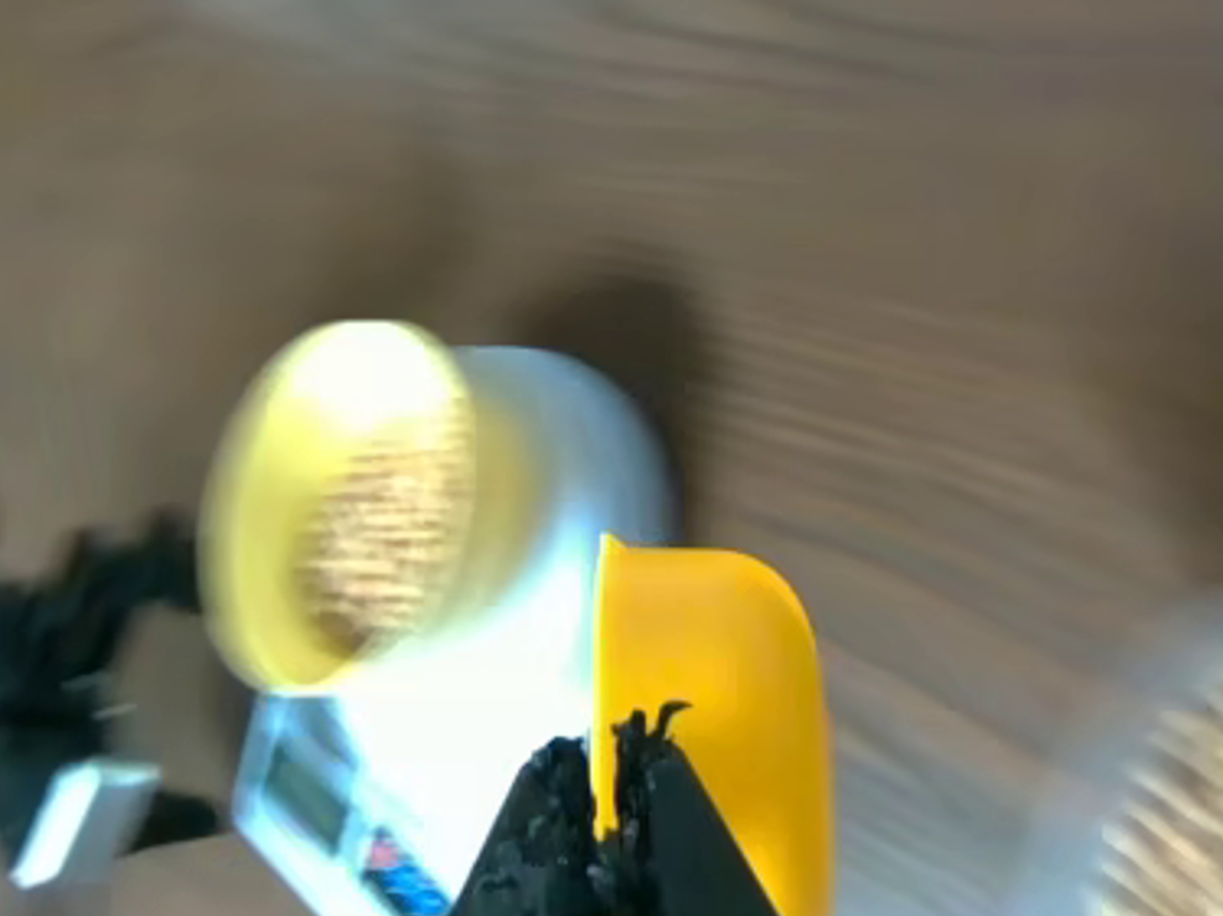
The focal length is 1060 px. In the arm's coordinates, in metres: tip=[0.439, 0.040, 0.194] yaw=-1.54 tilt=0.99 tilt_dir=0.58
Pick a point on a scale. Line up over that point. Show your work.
Scale: pixel (379, 761)
Where the gripper would land: (1111, 858)
Error right in the image ~ -0.235 m
Error up in the image ~ 0.031 m
Image right, in the arm's axes = (cos(yaw), sin(yaw)) = (cos(-1.54), sin(-1.54)) = (0.031, -1.000)
Image up, in the arm's axes = (-sin(yaw), cos(yaw)) = (1.000, 0.031)
Move = error right * image right + error up * image up = -0.235 * (0.031, -1.000) + 0.031 * (1.000, 0.031) = (0.024, 0.236) m
New position = tip + move = (0.439, 0.040) + (0.024, 0.236) = (0.463, 0.276) m
Distance to move = sqrt(0.024**2 + 0.236**2) = 0.237 m
Already lined up (within 0.02 m)? 0.237 >= 0.02, so no
